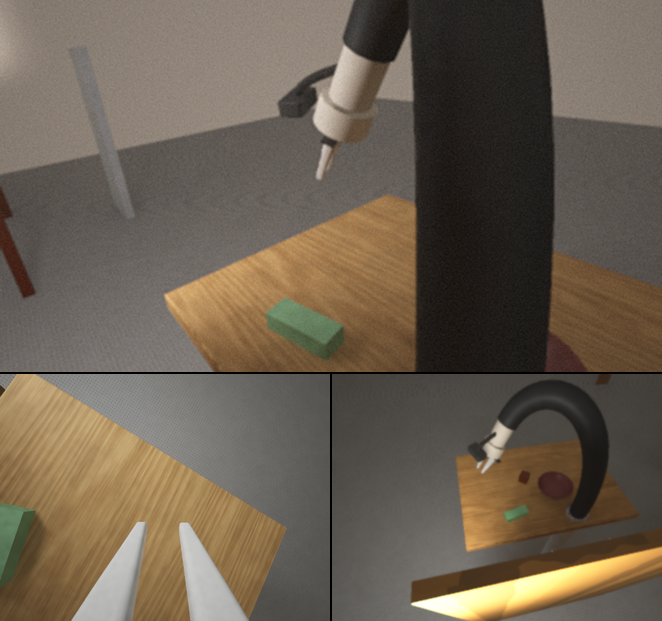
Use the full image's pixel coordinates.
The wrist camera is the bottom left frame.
Operator: The block at (12, 538): offset from the fingertips, in the hand frame?
Robot: 0.192 m left / 0.067 m down / 0.068 m forward
